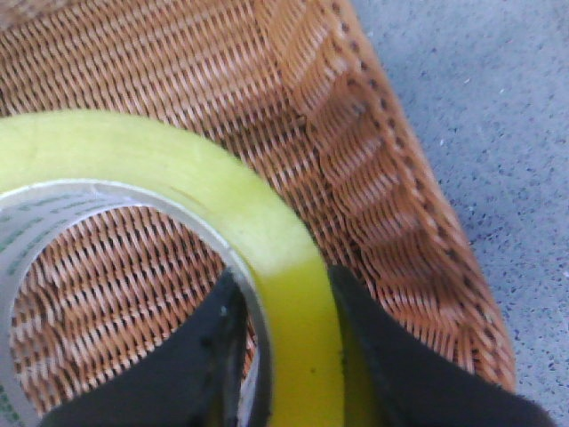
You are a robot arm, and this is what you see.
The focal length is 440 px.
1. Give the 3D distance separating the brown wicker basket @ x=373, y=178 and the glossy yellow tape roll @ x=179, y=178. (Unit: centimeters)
14.6 centimeters.
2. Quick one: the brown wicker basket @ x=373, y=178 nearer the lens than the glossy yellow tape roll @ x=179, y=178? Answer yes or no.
No.
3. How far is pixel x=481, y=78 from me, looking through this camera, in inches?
10.9 inches.
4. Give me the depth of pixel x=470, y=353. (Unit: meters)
0.193 meters.
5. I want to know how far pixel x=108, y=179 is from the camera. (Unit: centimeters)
9.2 centimeters.
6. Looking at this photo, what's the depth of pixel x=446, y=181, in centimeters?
26.5 centimeters.
